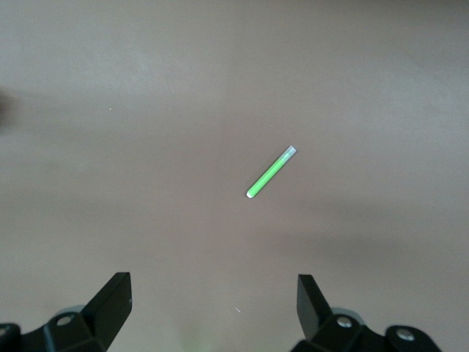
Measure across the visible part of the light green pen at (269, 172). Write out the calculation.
True size: about 13.4 cm
Edges: (247, 197), (293, 147)
Size in pixels = sqrt((293 - 247)^2 + (197 - 147)^2) = 68 px
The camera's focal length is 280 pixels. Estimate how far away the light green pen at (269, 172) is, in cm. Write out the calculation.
Depth = focal length * true size / size in pixels = 280 * 13.4 / 68 = 55.2 cm
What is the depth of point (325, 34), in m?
0.520
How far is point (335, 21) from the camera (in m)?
0.515
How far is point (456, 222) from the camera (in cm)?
58.0
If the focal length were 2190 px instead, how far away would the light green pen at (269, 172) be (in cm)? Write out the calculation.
Depth = focal length * true size / size in pixels = 2190 * 13.4 / 68 = 431.6 cm
